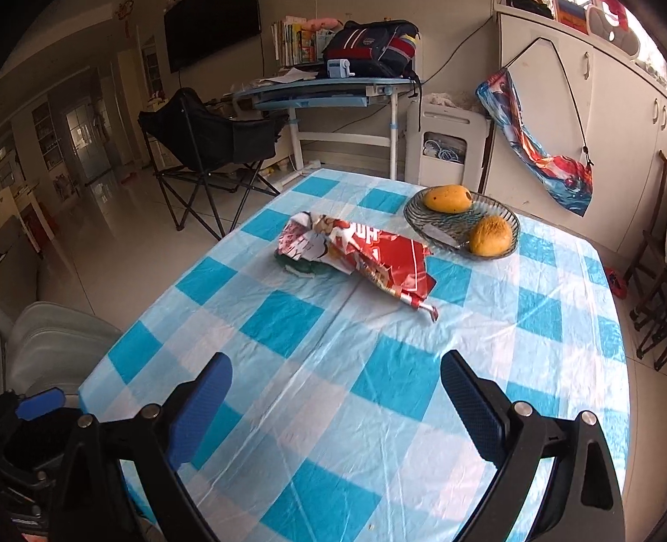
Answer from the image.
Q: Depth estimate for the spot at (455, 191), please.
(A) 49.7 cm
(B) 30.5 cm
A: (B)
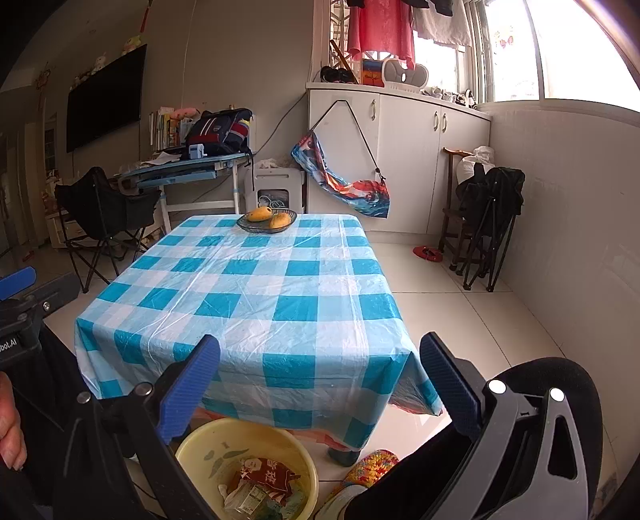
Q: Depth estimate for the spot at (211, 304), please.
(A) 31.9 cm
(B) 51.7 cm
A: (A)
